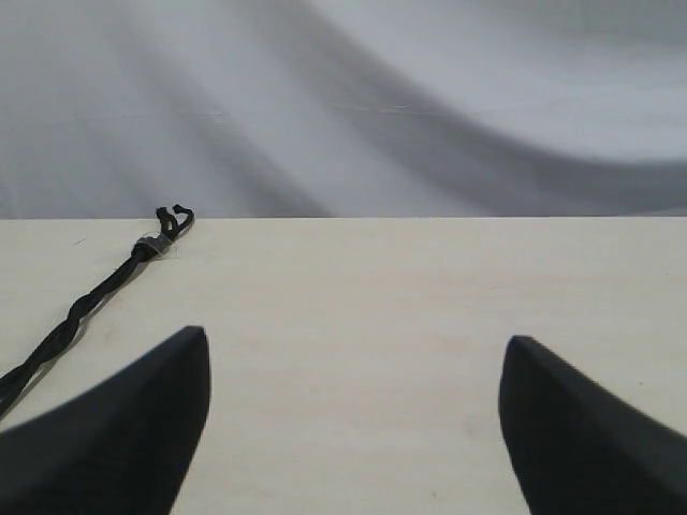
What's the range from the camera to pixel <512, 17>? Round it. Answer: 69 centimetres
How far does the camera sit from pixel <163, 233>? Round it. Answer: 67 centimetres
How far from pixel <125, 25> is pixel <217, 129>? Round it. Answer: 17 centimetres
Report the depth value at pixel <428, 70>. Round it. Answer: 72 centimetres
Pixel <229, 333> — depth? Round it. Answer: 48 centimetres
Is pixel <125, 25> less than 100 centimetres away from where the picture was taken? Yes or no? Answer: yes
